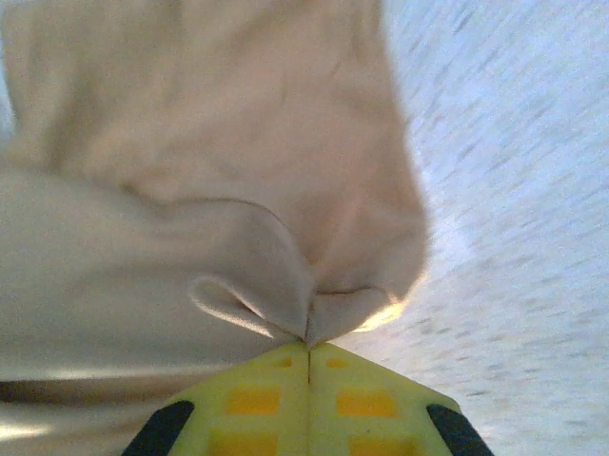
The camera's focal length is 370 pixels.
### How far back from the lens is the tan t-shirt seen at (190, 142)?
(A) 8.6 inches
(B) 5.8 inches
(B)

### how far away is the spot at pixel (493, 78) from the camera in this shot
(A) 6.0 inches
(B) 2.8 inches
(A)

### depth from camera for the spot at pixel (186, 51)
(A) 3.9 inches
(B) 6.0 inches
(B)

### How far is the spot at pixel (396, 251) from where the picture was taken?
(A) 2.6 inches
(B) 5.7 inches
(B)

